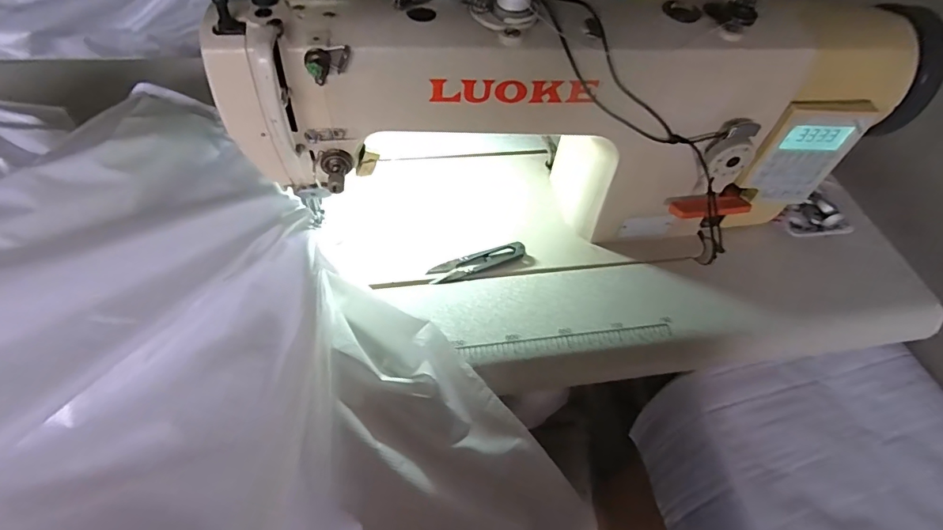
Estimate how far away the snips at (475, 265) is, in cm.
48.4
